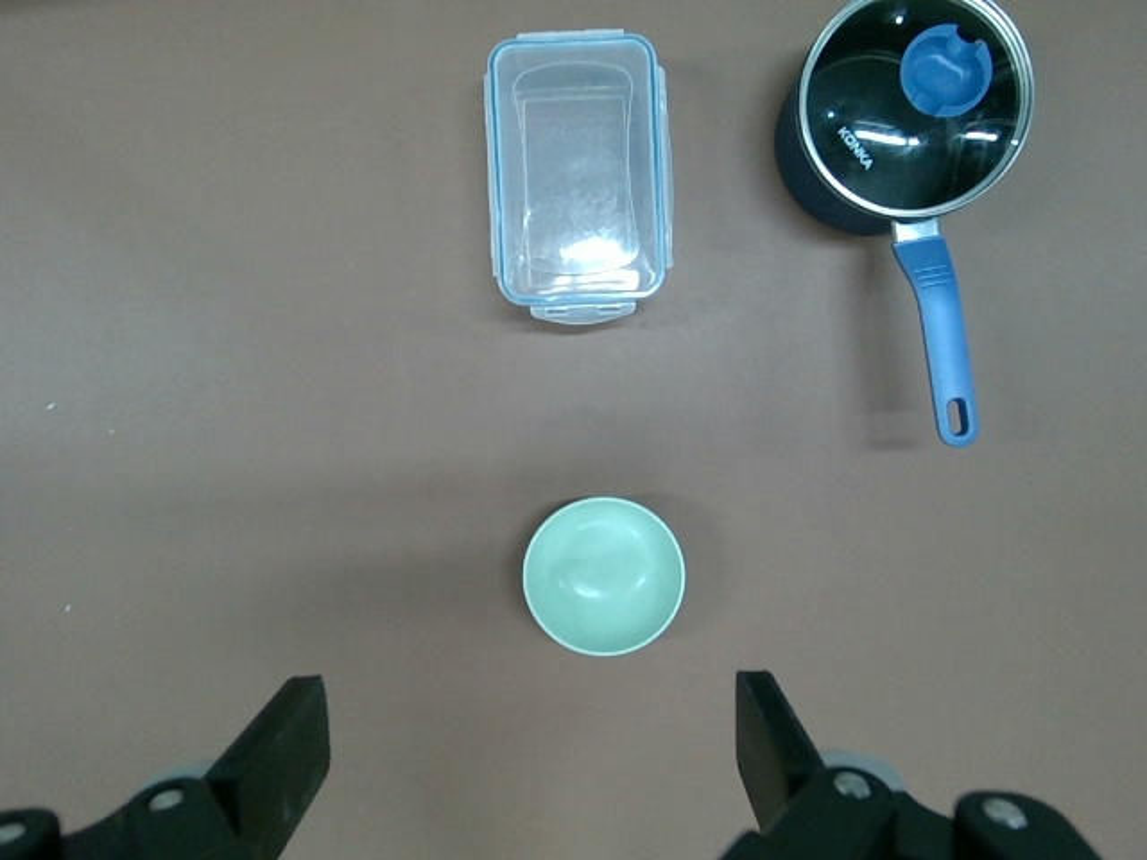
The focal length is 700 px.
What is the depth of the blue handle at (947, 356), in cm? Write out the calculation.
Physical size: about 16.2 cm
Opposite edges: (919, 238), (969, 444)
Size in the image = sqrt((969 - 919)^2 + (444 - 238)^2) = 212 px
Depth = focal length * physical size / size in the image = 700 * 16.2 / 212 = 53.5 cm
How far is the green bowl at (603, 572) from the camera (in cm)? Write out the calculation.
Physical size: about 13.7 cm
Opposite edges: (524, 576), (685, 576)
Size in the image = 685 - 524 = 161 px
Depth = focal length * physical size / size in the image = 700 * 13.7 / 161 = 59.6 cm
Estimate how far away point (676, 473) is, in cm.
61.4
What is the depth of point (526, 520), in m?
0.619
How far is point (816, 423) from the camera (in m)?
0.607
